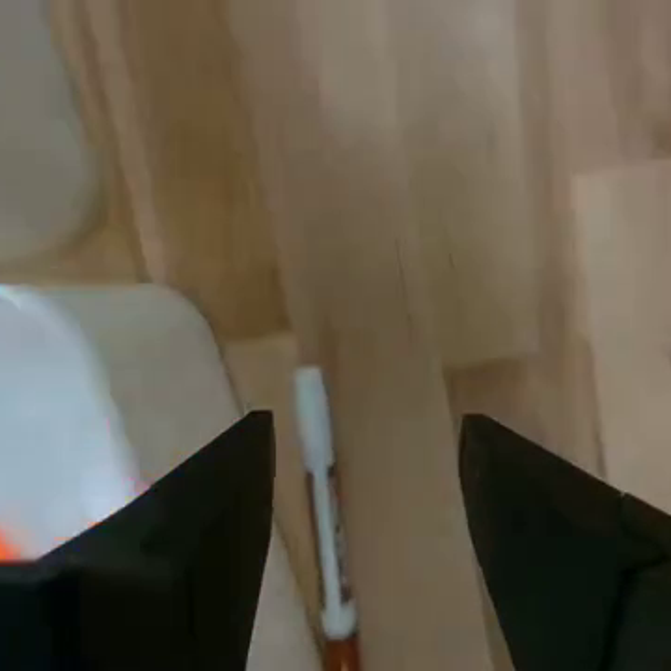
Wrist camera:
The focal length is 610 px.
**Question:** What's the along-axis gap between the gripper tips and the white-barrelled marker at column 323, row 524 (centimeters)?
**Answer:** around 7.3 centimeters

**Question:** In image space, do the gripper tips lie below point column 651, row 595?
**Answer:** no

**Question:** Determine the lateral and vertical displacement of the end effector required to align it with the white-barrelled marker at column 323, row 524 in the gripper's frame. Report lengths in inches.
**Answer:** 0.4 inches left and 2.8 inches down

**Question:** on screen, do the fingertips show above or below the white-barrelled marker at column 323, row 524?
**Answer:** above

